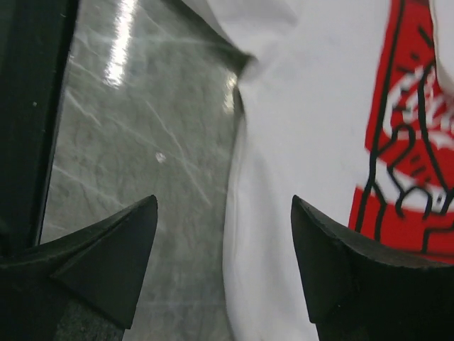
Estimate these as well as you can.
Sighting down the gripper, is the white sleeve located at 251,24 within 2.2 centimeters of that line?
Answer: no
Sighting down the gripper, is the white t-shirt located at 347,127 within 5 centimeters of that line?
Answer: no
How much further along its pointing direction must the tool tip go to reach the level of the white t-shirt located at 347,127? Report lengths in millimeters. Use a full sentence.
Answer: In the gripper's forward direction, the gap from the tips to the white t-shirt located at 347,127 measures 103 millimeters.
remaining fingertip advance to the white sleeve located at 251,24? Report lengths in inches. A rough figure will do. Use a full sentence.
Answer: Depth-wise, along the approach, the white sleeve located at 251,24 lies in front of the fingers by 6 inches.
